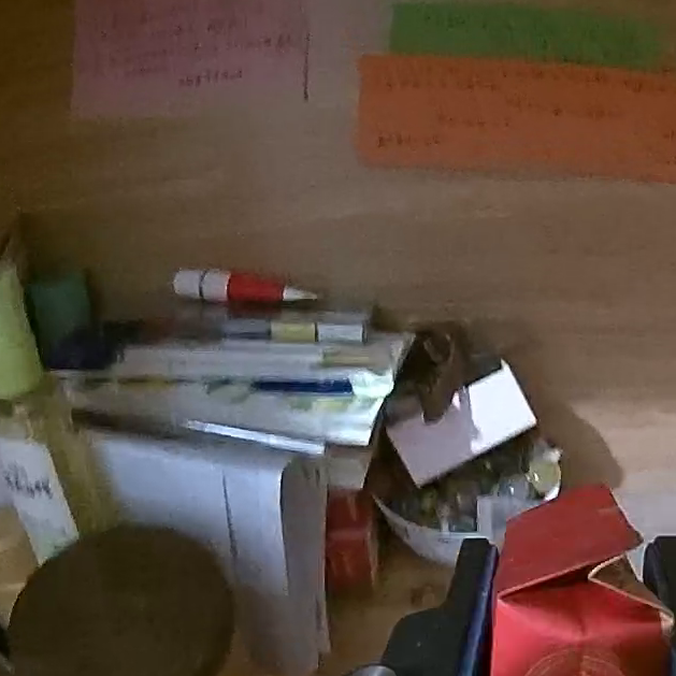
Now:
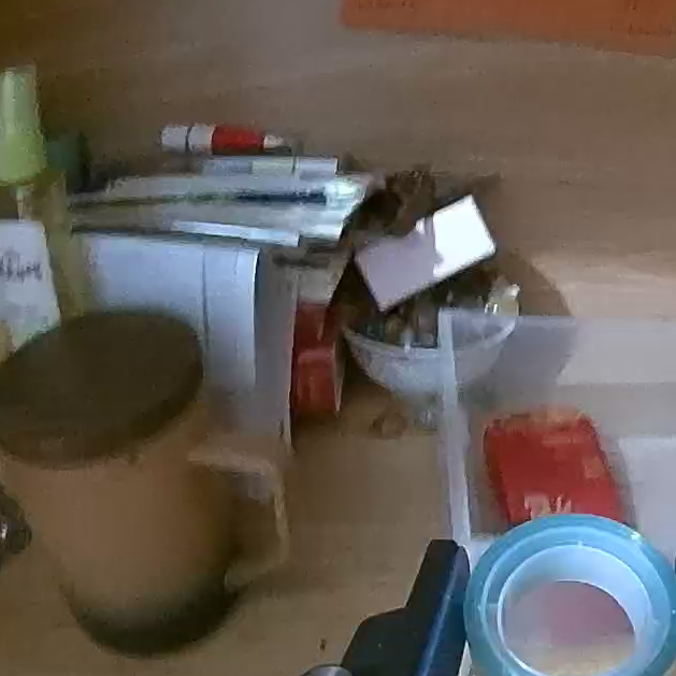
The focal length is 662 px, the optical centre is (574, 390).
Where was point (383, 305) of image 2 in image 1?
[418, 482]
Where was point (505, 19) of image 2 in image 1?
[539, 155]
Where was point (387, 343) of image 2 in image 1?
[424, 524]
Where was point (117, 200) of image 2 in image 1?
[127, 378]
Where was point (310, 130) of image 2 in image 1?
[331, 274]
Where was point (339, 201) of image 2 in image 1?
[366, 398]
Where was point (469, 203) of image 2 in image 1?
[505, 372]
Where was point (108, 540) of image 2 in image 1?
out of view
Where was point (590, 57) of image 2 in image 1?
[632, 193]
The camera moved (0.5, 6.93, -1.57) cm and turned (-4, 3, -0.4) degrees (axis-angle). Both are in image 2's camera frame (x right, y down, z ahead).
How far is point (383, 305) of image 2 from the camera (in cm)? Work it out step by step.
Match in image 1: (418, 482)
Lens distortion: too large to triangulate
Depth by eye ≈ 34.8 cm
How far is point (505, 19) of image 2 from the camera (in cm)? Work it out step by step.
Match in image 1: (539, 155)
Lens distortion: too large to triangulate
Depth by eye ≈ 35.3 cm
